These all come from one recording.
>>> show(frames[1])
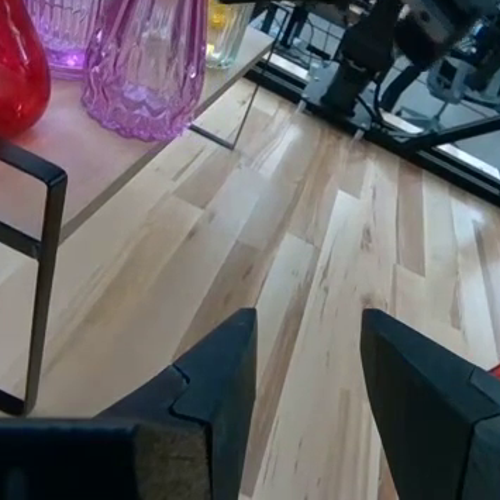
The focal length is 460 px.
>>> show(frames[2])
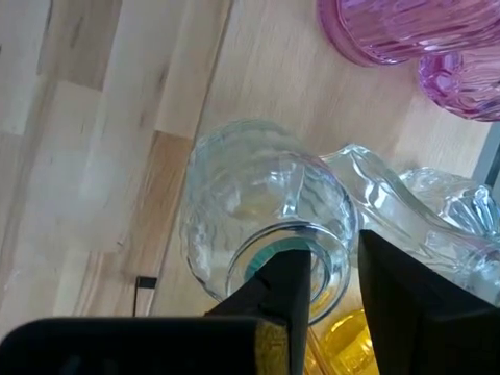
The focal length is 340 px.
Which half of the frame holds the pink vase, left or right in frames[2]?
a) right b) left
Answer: a
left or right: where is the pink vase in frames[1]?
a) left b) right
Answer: a
